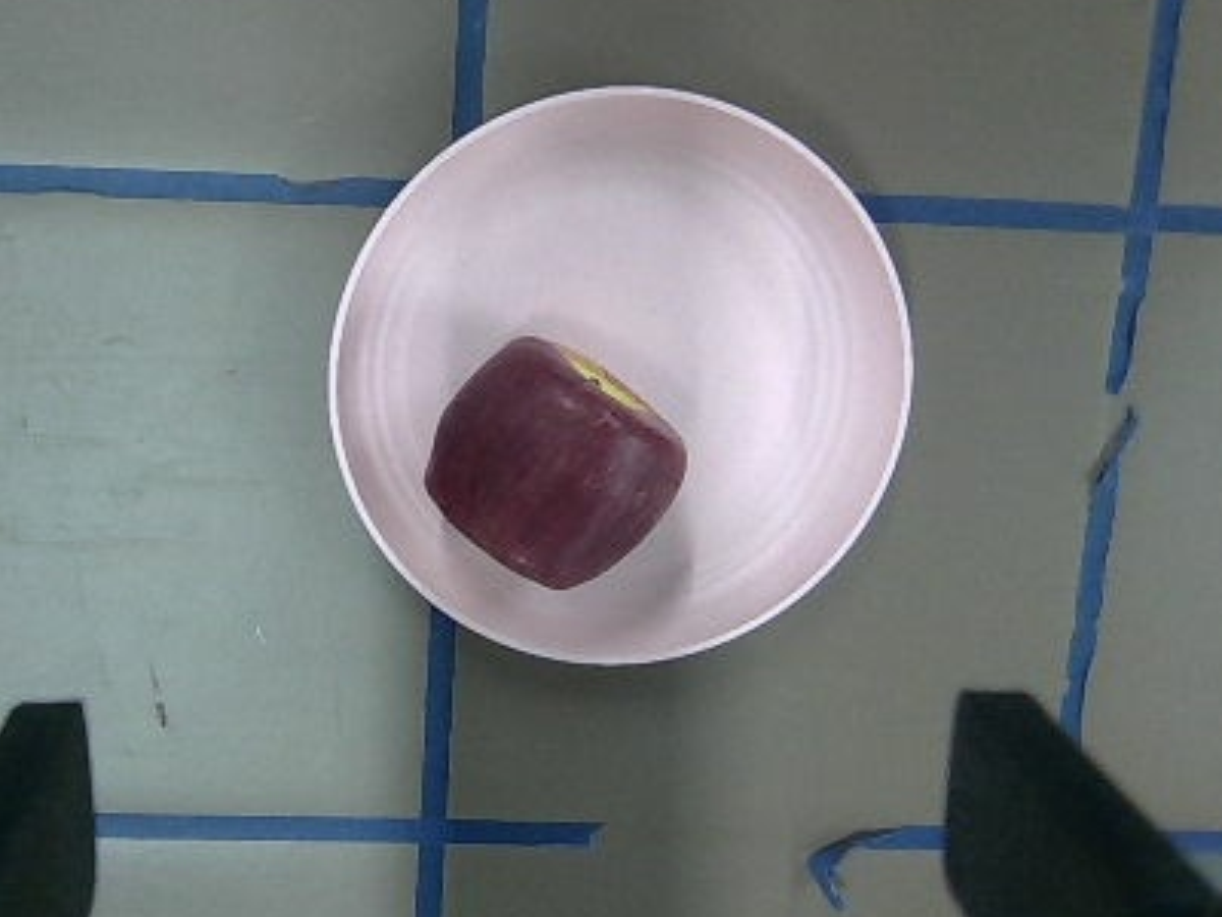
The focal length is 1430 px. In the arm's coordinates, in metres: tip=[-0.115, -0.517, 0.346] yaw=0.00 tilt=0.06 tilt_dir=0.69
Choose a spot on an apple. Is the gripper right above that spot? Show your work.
Apple: at (551, 463)
Going straight down, the gripper lands at: (419, 340)
Gap right in the image ≈ 0.036 m
Gap up in the image ≈ -0.028 m
Image right, in the arm's axes = (cos(yaw), sin(yaw)) = (cos(0.00), sin(0.00)) = (1.000, 0.000)
Image up, in the arm's axes = (-sin(yaw), cos(yaw)) = (0.000, 1.000)
Move = gap right × image right + gap up × image up = 0.036 × (1.000, 0.000) + (-0.028) × (0.000, 1.000) = (0.036, -0.028) m
New position = tip + move = (-0.115, -0.517) + (0.036, -0.028) = (-0.079, -0.545) m
Length of the move = √(0.036² + (-0.028)²) = 0.046 m
Lined up (within 0.02 m)? 0.046 ≥ 0.02, so no
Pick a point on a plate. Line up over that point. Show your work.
Plate: at (759, 307)
Going straight down, the gripper lands at: (419, 340)
Gap right in the image ≈ 0.118 m
Gap up in the image ≈ 0.009 m
Image right, in the arm's axes = (cos(yaw), sin(yaw)) = (cos(0.00), sin(0.00)) = (1.000, 0.000)
Image up, in the arm's axes = (-sin(yaw), cos(yaw)) = (0.000, 1.000)
Move = gap right × image right + gap up × image up = 0.118 × (1.000, 0.000) + 0.009 × (0.000, 1.000) = (0.118, 0.009) m
New position = tip + move = (-0.115, -0.517) + (0.118, 0.009) = (0.003, -0.508) m
Length of the move = √(0.118² + 0.009²) = 0.118 m
Lined up before moving (within 0.02 m)? 0.118 ≥ 0.02, so no
